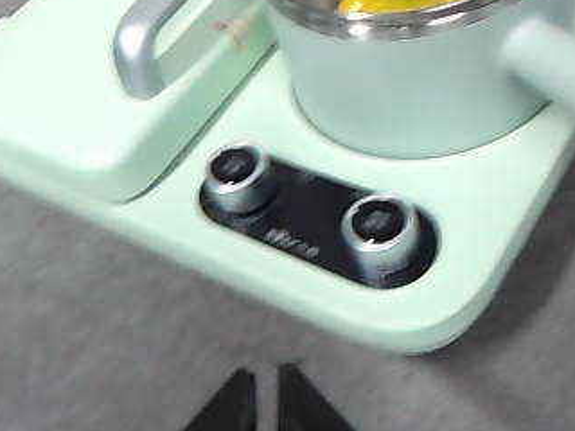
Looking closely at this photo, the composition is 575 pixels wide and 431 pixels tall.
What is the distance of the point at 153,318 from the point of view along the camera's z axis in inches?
17.88

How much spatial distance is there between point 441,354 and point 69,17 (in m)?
0.300

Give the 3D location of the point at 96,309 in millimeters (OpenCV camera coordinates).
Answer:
(-111, 55, 467)

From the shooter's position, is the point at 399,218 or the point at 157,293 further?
the point at 157,293

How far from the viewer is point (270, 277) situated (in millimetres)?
386

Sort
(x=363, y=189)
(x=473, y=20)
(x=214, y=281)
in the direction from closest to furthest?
(x=473, y=20) → (x=363, y=189) → (x=214, y=281)

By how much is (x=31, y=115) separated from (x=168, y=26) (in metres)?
0.092

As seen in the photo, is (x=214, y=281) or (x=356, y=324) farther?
(x=214, y=281)

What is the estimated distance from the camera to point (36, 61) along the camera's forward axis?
477 millimetres

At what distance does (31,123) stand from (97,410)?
161 mm

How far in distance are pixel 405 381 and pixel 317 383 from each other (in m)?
0.044

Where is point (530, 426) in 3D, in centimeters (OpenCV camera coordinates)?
(11.0, 9.5, 37.2)

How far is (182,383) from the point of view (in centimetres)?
42.5

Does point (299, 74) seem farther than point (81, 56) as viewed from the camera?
No

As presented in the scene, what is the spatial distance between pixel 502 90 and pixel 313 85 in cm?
8.9

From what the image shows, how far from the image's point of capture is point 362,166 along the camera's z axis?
1.363 feet

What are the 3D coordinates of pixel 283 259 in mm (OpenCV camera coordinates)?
(-2, 21, 389)

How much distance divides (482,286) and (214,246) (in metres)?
0.131

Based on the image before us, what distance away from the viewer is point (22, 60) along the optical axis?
481 millimetres

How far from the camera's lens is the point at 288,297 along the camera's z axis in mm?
382

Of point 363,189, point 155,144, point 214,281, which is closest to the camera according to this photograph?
point 363,189

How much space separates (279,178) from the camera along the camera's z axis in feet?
1.373

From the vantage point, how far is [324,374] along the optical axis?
410 millimetres
